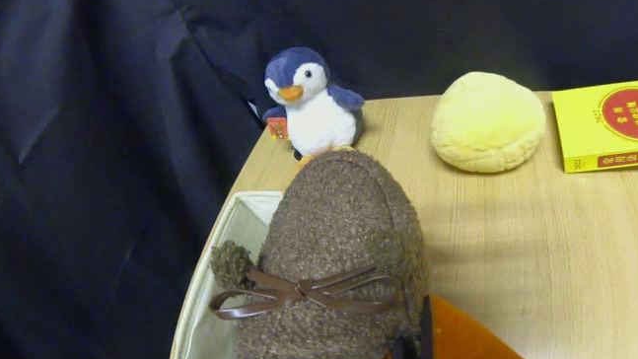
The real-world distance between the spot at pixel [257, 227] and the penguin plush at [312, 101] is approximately 24.1 cm.
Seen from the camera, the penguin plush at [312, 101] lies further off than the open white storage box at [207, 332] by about 18.9 cm.
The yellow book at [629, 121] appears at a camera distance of 30.6 cm.
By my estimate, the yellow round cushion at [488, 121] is 36.5 cm from the camera.
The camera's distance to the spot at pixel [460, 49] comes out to 58.1 cm.
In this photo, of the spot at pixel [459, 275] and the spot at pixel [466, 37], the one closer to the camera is the spot at pixel [459, 275].
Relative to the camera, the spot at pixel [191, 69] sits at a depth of 81.8 cm.
